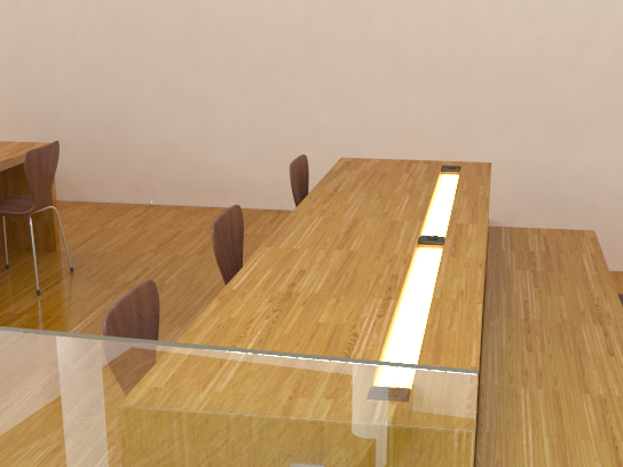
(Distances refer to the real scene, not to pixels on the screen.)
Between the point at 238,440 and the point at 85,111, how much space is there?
518cm

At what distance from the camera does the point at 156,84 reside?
676 cm

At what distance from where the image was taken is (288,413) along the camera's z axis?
201cm

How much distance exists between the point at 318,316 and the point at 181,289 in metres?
2.41

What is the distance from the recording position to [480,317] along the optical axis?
108 inches

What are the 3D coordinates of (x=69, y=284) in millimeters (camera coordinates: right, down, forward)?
(-1216, 258, 5128)

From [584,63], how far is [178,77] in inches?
101

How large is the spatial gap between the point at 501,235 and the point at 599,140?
69.5 inches

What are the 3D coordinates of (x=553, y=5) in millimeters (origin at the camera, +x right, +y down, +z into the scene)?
(1461, -1371, 6205)

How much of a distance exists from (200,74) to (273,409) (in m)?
4.92

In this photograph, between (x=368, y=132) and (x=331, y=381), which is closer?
(x=331, y=381)

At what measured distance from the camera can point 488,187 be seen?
448 centimetres

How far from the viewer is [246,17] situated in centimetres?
656

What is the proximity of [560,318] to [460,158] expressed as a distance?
9.62ft

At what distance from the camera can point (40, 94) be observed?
692 centimetres

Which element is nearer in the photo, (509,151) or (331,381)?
(331,381)

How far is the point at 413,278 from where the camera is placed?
3172mm

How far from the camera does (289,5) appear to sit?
6.49 metres

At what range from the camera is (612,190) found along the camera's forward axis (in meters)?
6.40

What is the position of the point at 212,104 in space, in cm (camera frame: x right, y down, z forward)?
(-64, -84, 673)

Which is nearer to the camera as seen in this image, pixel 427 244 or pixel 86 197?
pixel 427 244

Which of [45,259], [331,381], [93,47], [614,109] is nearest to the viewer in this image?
[331,381]

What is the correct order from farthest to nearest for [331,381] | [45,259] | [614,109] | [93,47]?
[93,47] > [614,109] > [45,259] > [331,381]
